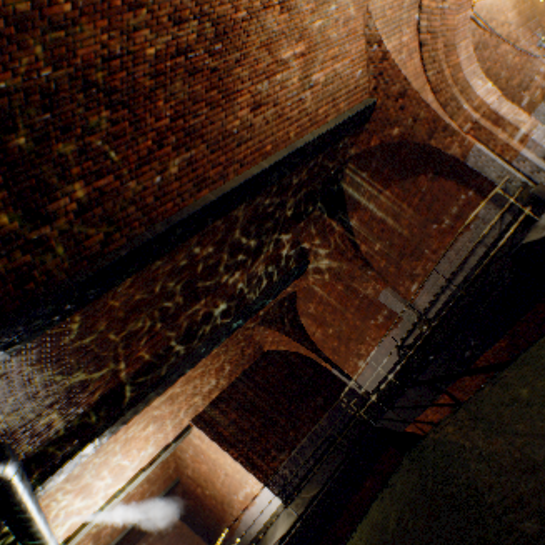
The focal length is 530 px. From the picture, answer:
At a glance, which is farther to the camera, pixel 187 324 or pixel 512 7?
pixel 512 7

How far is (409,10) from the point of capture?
1068cm

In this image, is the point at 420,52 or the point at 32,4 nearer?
the point at 32,4

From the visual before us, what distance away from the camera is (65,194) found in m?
6.40

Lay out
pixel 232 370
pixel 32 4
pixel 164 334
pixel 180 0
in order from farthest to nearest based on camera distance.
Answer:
1. pixel 232 370
2. pixel 164 334
3. pixel 180 0
4. pixel 32 4

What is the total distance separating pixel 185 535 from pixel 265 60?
849 inches

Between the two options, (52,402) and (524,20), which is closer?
(52,402)

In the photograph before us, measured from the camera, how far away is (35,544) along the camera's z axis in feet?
36.9

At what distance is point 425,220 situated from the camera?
13.2 metres

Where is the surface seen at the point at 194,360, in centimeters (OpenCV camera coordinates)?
(-176, 210, 1240)

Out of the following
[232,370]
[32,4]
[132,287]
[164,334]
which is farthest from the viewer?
[232,370]

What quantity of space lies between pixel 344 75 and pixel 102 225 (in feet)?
17.7

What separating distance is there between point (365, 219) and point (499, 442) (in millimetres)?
6710

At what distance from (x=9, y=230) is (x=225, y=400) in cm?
1199

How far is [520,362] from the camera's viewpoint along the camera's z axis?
9.76 metres

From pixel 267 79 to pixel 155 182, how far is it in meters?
2.36

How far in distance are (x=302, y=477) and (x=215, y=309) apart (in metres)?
6.81

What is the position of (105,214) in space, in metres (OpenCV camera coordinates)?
(-2.00, -0.65, 7.00)

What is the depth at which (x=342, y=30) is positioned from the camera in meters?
9.30

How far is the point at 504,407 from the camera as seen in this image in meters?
11.5

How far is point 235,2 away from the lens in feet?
22.5

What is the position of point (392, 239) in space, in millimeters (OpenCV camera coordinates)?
(3234, -820, 14160)

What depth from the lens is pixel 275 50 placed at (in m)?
8.14
